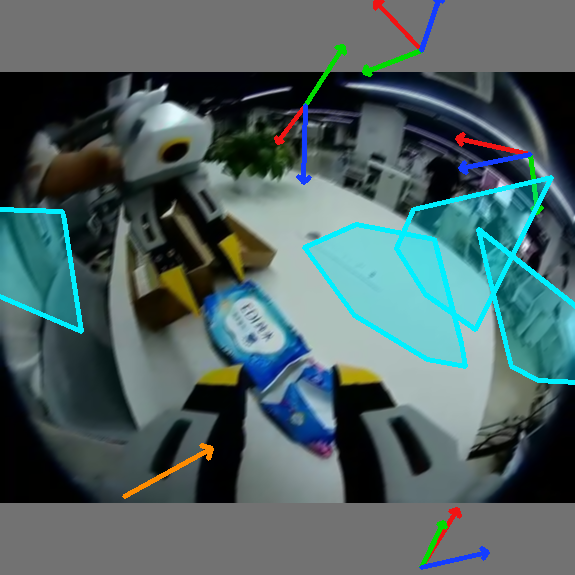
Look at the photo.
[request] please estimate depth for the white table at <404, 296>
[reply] 40.7 cm
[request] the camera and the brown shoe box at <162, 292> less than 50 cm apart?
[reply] yep
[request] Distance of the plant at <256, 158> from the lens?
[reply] 62.5 cm
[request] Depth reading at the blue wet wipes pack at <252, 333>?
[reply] 28.0 cm
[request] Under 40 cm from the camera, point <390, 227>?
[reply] nope
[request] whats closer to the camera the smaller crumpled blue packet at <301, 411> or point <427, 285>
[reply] the smaller crumpled blue packet at <301, 411>
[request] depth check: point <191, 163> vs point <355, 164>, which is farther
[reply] point <355, 164>
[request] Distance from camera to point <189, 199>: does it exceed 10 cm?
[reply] yep
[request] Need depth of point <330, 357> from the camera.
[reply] 29.6 cm
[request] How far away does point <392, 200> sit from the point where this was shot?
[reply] 244.6 cm
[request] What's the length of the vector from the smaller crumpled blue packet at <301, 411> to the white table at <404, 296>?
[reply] 37.2 cm
